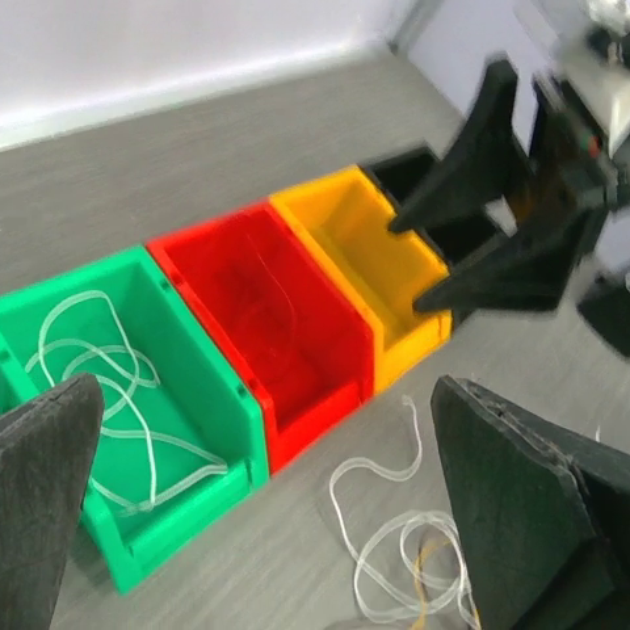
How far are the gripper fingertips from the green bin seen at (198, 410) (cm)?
26.9 cm
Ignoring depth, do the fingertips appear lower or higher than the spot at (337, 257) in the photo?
lower
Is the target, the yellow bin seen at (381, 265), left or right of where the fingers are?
right
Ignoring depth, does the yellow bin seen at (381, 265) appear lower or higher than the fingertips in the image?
higher
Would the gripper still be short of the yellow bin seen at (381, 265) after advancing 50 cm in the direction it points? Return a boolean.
false
